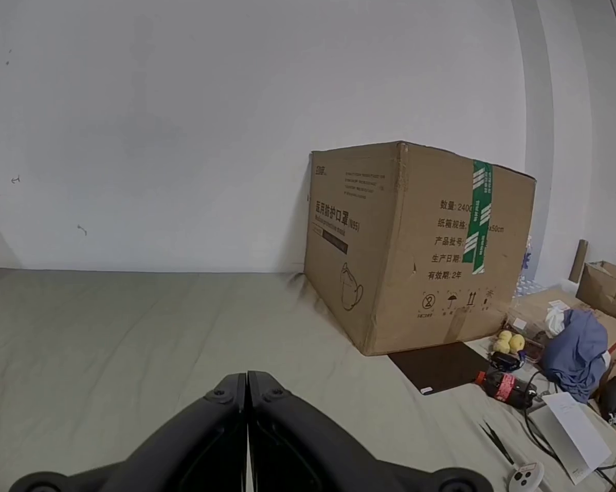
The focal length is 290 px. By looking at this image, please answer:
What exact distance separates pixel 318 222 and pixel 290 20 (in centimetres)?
82.7

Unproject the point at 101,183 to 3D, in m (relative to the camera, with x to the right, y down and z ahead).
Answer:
(-0.771, -0.245, 0.897)

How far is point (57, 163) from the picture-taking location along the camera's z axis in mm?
813

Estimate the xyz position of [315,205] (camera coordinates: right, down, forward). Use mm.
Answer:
(30, -151, 1085)

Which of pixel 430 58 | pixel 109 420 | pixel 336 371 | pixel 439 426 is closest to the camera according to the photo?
pixel 109 420

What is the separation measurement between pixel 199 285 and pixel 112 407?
1.938 feet

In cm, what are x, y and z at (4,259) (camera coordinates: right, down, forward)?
(-131.8, 5.8, 80.2)

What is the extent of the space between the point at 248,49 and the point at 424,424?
4.130ft

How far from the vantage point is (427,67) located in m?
1.173

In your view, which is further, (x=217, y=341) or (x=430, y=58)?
(x=430, y=58)

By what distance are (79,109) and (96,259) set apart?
613 millimetres

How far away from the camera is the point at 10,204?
30.17 inches

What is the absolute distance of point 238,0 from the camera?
0.868 metres

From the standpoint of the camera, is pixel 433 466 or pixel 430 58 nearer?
pixel 433 466

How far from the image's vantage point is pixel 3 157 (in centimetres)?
70.8

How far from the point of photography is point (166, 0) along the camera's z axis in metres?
0.780

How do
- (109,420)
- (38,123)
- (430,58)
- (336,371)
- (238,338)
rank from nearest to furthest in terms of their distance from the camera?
(109,420) → (336,371) → (238,338) → (38,123) → (430,58)

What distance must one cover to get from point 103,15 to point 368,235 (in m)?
1.272

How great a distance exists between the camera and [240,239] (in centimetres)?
112.4

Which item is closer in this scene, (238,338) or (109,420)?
(109,420)

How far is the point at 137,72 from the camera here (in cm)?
83.4

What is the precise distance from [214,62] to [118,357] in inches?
40.44

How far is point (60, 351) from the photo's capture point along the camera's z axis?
0.467 metres
